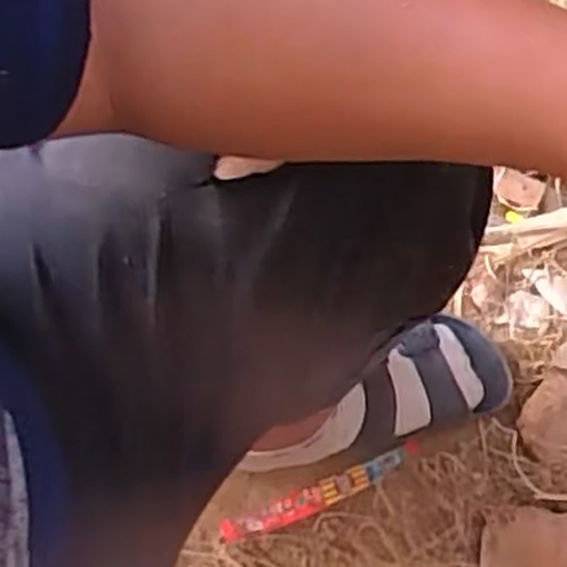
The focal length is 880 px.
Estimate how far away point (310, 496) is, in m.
0.767
